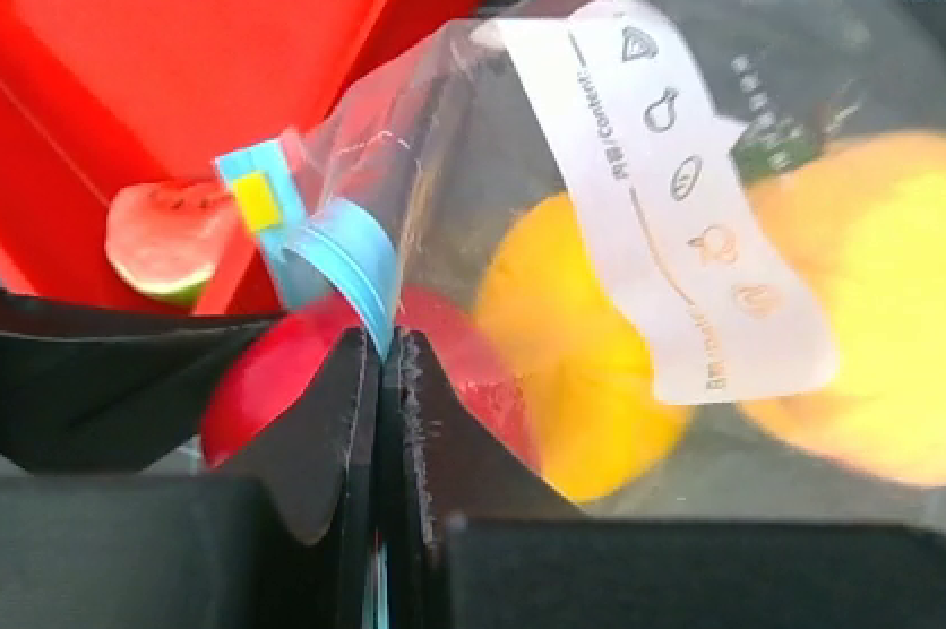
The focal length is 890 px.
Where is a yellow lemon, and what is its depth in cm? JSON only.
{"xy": [926, 252], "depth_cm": 23.8}
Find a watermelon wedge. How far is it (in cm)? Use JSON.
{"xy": [166, 229], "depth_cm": 40.7}
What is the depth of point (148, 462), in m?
0.226
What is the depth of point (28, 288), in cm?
39.4
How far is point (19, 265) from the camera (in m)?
0.401
